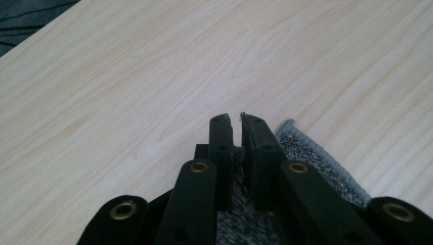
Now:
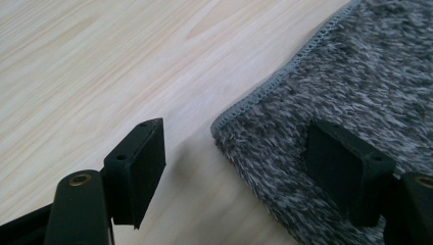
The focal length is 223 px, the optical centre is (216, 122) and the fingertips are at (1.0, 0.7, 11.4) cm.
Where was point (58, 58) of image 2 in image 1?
[57, 154]
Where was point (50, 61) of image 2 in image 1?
[51, 157]
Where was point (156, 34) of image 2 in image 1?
[135, 134]
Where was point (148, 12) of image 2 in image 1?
[129, 114]
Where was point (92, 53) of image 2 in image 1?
[85, 150]
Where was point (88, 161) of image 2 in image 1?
out of view
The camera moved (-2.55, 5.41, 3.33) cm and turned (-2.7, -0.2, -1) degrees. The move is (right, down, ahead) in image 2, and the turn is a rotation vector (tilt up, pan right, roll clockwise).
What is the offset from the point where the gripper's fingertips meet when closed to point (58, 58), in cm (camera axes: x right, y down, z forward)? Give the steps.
Match in image 1: (57, 154)
Lens distortion: small
With the camera's turn undone = (57, 154) rotated by (2.7, 0.2, 1) degrees = (59, 141)
Disparity in y = 141 - 58 = 83 px
Pixels from centre = 141 - 122 = 19 px
Depth = (focal length × move down - pixels from centre × move ahead) / disparity = (223 × 5.41 - 19 × 3.33) / 83 = (1206.43 - 63.27) / 83 = 1143.16 / 83 = 13.8 cm
Right of the camera ≈ -9.9 cm
Down from the camera ≈ -4.1 cm
Offset = (right, down, depth) - fingertips = (-9.9, -4.1, 13.8) - (1.0, 0.7, 11.4) = (-10.9, -4.8, 2.4) cm
Would closing now pinch that exact spot? no
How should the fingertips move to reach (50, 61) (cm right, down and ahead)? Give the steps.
Match in image 1: (51, 157)
Lens distortion: small
With the camera's turn undone = (51, 157) rotated by (2.7, 0.2, 1) degrees = (53, 143)
Disparity in y = 143 - 61 = 82 px
Pixels from centre = 143 - 122 = 21 px
Depth = (focal length × move down - pixels from centre × move ahead) / disparity = (223 × 5.41 - 21 × 3.33) / 82 = (1206.43 - 69.93) / 82 = 1136.5 / 82 = 13.9 cm
Right of the camera ≈ -10.5 cm
Down from the camera ≈ -3.9 cm
Offset = (right, down, depth) - fingertips = (-10.5, -3.9, 13.9) - (1.0, 0.7, 11.4) = (-11.5, -4.6, 2.5) cm
Would closing now pinch that exact spot? no
